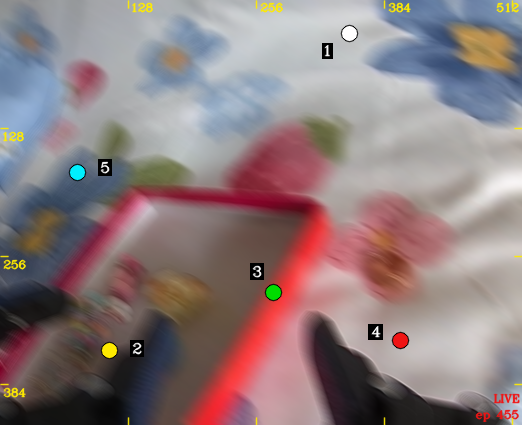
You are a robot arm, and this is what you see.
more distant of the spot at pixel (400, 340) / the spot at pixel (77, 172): The spot at pixel (77, 172)
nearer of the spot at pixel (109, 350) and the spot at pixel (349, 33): The spot at pixel (109, 350)
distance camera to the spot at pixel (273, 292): 17.6 cm
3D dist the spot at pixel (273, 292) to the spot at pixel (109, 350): 14.6 cm
